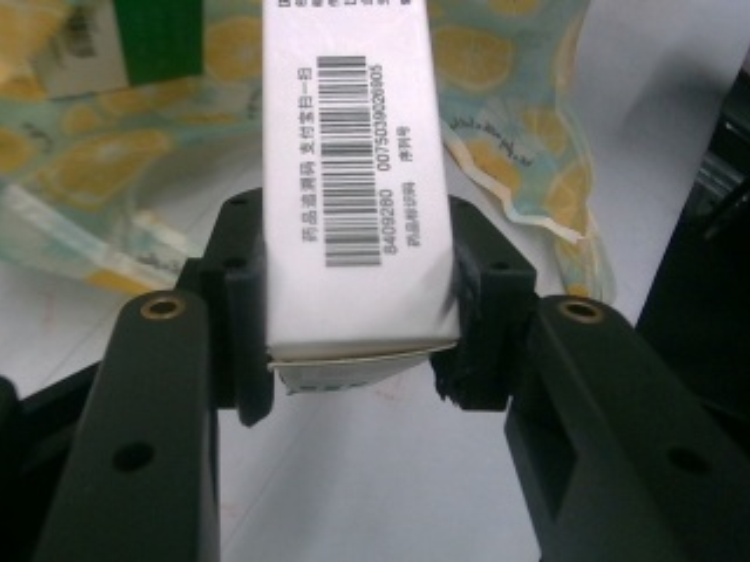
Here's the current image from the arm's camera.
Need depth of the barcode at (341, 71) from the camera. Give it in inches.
4.2 inches, roughly.
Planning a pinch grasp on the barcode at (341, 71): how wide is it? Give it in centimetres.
I'd estimate 1.0 centimetres.
